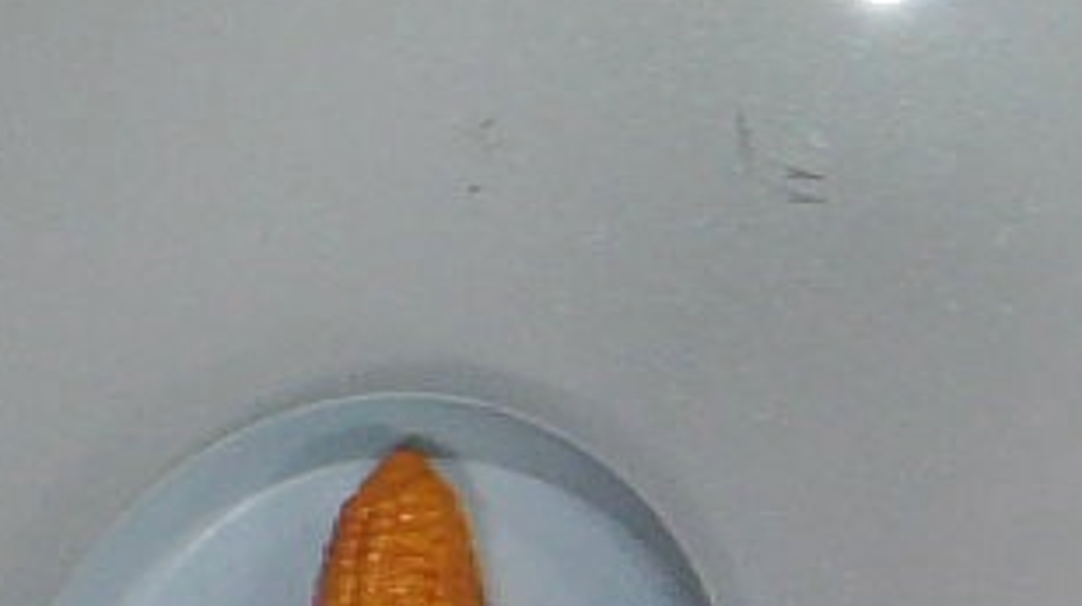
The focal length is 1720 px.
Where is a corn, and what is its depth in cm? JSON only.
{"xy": [404, 597], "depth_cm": 40.9}
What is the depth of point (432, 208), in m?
0.474
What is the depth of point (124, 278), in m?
0.474
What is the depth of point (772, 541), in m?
0.444
